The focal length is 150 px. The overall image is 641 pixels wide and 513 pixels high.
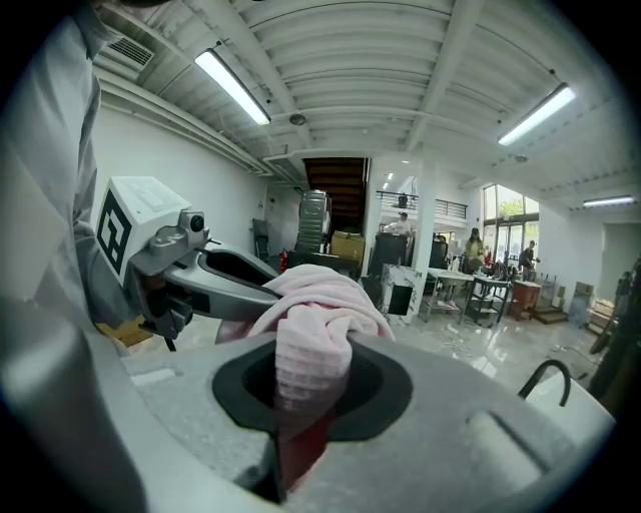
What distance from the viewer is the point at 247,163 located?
112.32 inches

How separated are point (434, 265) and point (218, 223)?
4.16 m

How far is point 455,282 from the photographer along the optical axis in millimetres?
1857

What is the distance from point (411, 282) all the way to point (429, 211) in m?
1.20

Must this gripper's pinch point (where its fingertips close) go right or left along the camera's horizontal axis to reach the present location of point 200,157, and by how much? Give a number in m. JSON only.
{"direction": "left", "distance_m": 1.960}

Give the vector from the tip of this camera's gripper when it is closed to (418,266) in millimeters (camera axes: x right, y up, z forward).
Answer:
(1626, -157, 2052)

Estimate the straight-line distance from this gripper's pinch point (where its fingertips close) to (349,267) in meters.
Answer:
1.98

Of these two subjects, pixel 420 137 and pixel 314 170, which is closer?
pixel 420 137

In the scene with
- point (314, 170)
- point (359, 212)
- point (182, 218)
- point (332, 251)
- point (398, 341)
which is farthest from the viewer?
point (359, 212)

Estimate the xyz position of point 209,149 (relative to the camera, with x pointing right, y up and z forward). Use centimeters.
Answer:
(-190.4, 183.6, 204.8)

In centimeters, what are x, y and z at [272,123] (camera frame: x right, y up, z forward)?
(-69.6, 204.5, 191.9)

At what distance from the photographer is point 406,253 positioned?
99.24 inches

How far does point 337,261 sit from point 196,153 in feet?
9.44

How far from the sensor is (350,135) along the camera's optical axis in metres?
2.15

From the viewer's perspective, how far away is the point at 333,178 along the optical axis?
321.4 cm

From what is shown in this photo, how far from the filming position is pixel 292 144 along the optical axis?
2.56 meters

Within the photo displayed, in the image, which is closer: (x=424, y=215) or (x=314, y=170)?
(x=424, y=215)

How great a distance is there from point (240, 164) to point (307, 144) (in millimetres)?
1483

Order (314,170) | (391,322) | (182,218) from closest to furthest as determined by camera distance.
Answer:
(182,218)
(391,322)
(314,170)

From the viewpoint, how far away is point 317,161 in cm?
283.9

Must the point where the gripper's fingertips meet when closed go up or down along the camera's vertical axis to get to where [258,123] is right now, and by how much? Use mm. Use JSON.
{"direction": "up", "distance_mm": 1716}

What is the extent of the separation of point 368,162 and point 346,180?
645 millimetres

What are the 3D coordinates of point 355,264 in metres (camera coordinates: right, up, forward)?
(0.515, -0.150, 2.009)

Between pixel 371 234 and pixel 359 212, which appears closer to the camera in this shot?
pixel 371 234

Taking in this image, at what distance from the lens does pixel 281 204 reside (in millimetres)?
4832

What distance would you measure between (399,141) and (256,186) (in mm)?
3275

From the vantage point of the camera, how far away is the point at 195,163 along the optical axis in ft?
6.21
